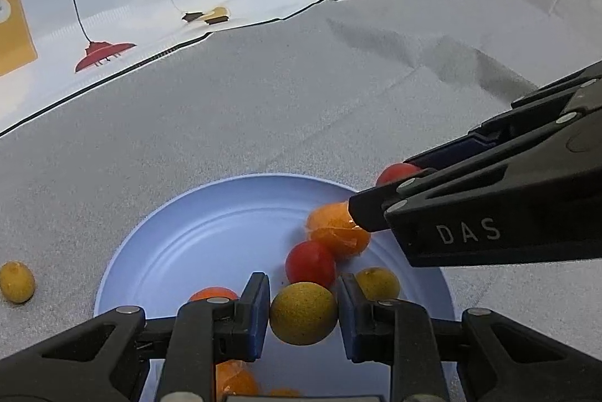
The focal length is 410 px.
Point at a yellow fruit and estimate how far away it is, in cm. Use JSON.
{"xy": [302, 309], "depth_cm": 13.3}
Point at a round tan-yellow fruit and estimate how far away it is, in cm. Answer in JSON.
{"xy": [379, 284], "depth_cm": 22.7}
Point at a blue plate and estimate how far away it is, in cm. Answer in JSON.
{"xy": [228, 229], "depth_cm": 27.4}
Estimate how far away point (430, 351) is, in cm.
7.8
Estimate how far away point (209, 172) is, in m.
0.319
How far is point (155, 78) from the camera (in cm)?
40.7
